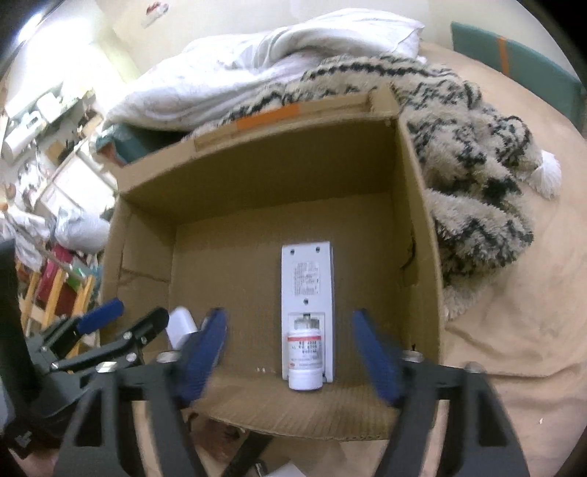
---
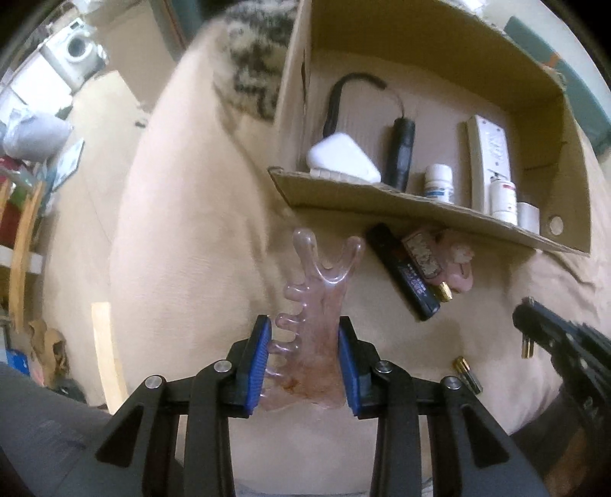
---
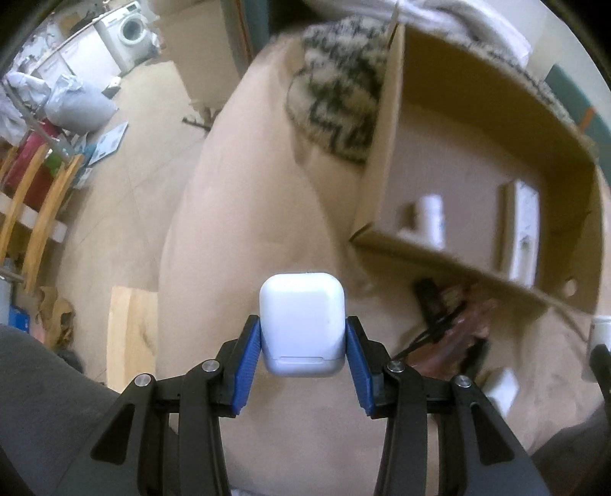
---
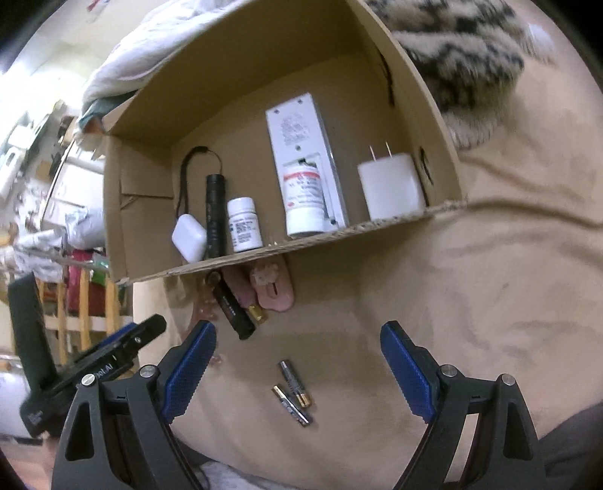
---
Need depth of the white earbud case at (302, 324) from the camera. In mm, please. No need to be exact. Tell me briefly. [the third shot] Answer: 103 mm from the camera.
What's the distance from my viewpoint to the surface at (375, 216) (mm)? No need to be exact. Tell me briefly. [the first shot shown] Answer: Looks like 201 mm.
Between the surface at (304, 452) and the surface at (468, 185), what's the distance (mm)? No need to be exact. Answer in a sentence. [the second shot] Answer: My estimate is 247 mm.
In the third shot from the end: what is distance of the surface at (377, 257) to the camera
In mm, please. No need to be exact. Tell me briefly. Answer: 154 mm from the camera.
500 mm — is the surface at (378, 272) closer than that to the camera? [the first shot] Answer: Yes
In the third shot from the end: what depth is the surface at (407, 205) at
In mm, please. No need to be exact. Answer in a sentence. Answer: That's 111 mm.
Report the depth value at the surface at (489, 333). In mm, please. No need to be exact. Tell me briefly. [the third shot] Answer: Looks like 180 mm.
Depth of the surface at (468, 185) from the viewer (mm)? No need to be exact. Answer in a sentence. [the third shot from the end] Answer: That's 158 mm.
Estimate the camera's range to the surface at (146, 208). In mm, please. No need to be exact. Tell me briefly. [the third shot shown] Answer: Roughly 764 mm.
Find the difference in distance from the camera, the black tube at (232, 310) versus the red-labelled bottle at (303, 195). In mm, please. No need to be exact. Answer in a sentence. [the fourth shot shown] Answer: My estimate is 52 mm.
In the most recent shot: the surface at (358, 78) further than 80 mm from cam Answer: Yes
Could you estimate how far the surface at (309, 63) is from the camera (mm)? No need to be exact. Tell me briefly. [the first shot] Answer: Maybe 421 mm.
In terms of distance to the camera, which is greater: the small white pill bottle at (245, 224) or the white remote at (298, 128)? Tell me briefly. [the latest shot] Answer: The small white pill bottle.
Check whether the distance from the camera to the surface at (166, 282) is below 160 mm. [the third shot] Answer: No
